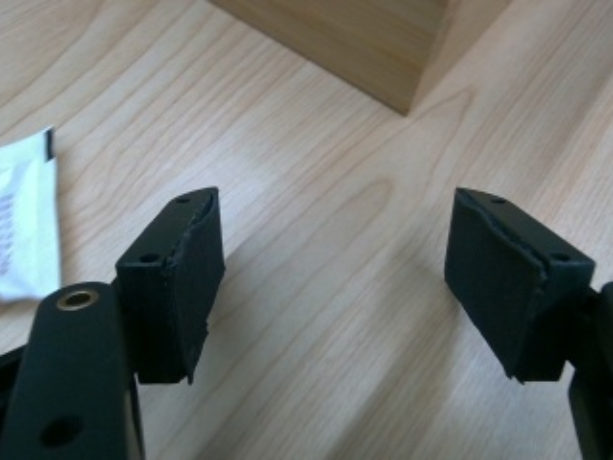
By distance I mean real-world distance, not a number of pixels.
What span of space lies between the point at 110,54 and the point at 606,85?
0.170m

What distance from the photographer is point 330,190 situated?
0.118m

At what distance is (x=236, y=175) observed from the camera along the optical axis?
11.9cm

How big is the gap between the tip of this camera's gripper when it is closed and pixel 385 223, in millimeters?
12

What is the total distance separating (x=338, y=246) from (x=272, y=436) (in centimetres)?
4.8

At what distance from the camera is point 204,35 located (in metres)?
0.144

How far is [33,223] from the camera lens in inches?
4.13

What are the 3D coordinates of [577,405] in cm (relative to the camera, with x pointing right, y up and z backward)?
(4.3, -2.8, -6.5)

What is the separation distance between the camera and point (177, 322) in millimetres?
68

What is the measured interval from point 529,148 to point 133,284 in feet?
0.398

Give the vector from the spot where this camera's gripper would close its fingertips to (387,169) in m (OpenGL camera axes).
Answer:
(0.014, 0.020, -0.011)

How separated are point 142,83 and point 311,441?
115mm

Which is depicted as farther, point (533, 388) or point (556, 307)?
point (533, 388)

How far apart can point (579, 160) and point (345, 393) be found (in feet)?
0.335

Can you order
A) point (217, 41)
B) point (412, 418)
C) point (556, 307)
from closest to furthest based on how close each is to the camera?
point (556, 307)
point (412, 418)
point (217, 41)

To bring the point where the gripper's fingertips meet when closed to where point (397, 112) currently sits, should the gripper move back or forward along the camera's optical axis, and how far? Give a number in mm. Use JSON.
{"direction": "forward", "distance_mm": 20}

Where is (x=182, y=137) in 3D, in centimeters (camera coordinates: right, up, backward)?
(-3.7, 2.8, -12.4)

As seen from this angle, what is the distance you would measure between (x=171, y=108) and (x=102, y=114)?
0.81 inches

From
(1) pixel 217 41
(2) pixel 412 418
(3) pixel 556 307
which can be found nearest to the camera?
(3) pixel 556 307

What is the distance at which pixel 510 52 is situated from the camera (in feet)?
0.486

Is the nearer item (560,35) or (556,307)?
(556,307)

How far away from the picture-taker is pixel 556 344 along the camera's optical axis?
0.221 feet

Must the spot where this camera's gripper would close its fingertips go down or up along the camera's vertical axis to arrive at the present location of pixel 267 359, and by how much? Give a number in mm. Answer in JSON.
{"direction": "down", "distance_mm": 28}

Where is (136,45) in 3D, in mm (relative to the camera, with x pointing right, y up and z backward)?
(-57, 63, -140)

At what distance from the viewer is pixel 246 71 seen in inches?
5.40

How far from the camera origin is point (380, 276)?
0.108 m
